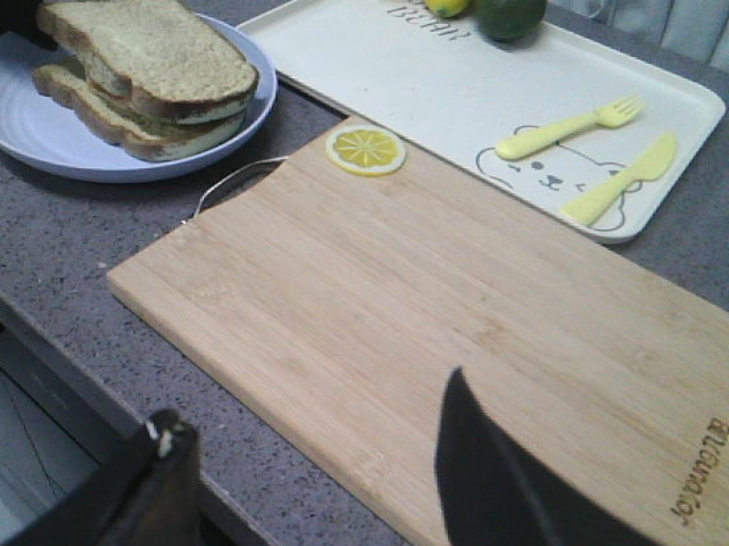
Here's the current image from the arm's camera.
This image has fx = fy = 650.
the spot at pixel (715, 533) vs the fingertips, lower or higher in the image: lower
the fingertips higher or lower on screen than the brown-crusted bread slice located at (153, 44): lower
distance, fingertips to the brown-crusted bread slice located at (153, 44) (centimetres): 42
